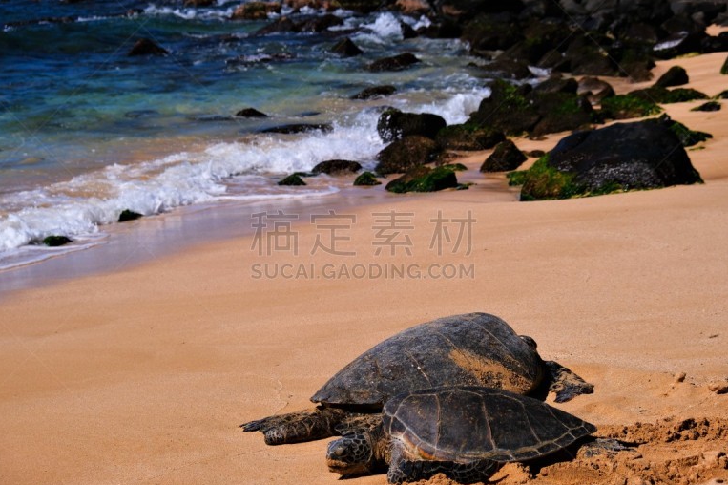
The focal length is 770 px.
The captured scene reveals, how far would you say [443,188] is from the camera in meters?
10.1

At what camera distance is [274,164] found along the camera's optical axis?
489 inches

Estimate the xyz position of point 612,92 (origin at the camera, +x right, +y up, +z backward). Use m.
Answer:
(4.88, 2.96, -15.09)

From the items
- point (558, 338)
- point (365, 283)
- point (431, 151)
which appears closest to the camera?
point (558, 338)

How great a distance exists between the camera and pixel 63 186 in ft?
34.2

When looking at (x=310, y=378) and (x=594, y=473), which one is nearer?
(x=594, y=473)

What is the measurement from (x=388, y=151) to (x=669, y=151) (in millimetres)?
4803

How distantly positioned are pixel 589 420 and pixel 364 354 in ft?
4.16

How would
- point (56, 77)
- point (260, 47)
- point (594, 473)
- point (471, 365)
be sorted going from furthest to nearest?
point (260, 47) → point (56, 77) → point (471, 365) → point (594, 473)

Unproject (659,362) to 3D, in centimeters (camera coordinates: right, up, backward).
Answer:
(174, -70, -450)

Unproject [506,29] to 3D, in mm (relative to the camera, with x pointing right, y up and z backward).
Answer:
(4480, 6720, -24172)

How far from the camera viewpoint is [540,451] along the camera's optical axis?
3438 mm

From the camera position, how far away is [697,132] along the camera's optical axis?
10.8 m

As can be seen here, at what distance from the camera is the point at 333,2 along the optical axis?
33.5 m

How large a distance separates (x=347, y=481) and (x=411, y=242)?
4109 mm

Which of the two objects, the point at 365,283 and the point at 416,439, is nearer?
the point at 416,439

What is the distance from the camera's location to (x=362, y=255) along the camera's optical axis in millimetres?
7328

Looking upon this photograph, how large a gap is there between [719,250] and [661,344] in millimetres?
1855

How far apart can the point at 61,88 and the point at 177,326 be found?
13.7 meters

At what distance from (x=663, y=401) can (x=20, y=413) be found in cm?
375

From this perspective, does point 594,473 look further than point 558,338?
No

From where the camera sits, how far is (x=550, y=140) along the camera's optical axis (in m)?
12.8

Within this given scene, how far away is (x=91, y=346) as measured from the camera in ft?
18.6
